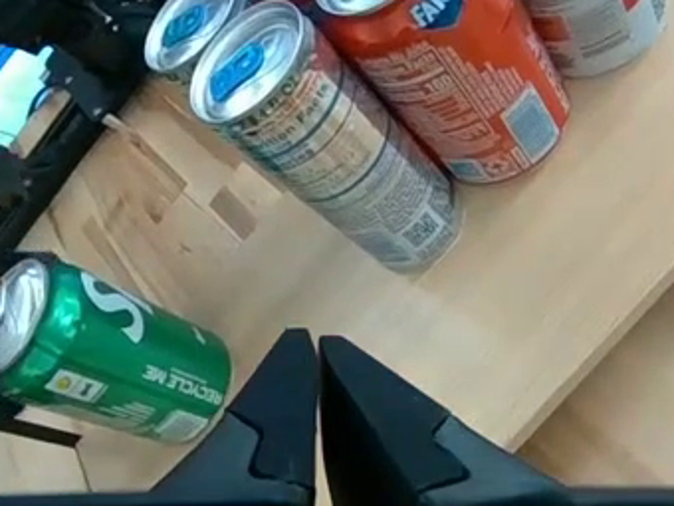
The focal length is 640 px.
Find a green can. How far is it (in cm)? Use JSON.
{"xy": [86, 354], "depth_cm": 28.2}
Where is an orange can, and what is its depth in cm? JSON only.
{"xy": [425, 20], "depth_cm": 21.9}
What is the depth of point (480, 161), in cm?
27.9
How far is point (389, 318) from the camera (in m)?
0.31
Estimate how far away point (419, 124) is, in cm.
26.4
